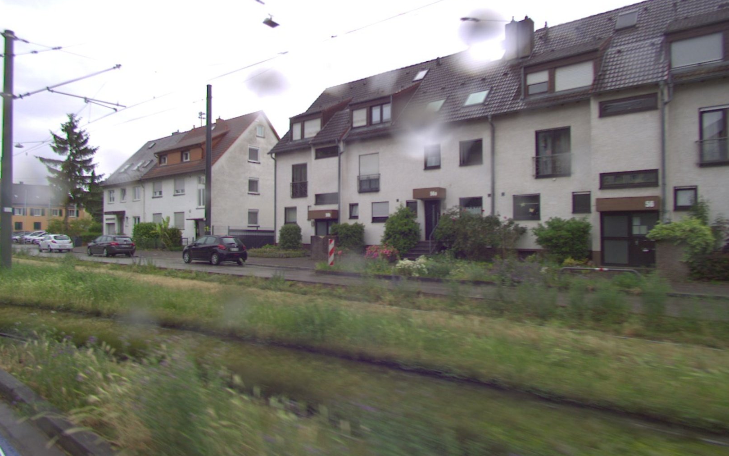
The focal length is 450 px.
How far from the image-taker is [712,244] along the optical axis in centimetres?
1424

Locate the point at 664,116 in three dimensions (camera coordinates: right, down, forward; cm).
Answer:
(1099, -398, 1676)

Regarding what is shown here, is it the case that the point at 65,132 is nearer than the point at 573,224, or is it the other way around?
the point at 573,224

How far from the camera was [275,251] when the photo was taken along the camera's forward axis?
27.9 m

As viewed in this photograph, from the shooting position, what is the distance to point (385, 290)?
33.5 ft

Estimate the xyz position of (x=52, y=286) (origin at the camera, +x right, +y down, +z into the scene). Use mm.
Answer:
(-6933, 1266, 9782)

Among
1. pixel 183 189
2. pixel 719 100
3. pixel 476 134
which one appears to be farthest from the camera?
pixel 183 189

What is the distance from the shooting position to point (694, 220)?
47.8 ft

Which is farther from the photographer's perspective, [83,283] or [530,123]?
[530,123]

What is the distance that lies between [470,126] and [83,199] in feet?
155

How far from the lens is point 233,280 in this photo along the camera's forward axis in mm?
13623

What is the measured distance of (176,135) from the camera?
4875 cm

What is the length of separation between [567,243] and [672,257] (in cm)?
375

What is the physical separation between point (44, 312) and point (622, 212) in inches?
731

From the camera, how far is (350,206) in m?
26.8

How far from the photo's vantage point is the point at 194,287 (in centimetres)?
1175

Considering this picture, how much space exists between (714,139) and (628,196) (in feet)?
11.5

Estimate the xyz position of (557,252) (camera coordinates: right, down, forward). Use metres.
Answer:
(7.68, 0.93, 18.21)

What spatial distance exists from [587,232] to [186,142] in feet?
118

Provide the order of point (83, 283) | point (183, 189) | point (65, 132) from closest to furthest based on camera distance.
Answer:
point (83, 283) → point (183, 189) → point (65, 132)

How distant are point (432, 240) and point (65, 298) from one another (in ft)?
56.3

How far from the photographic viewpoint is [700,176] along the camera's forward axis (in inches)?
652

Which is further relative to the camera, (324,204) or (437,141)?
(324,204)
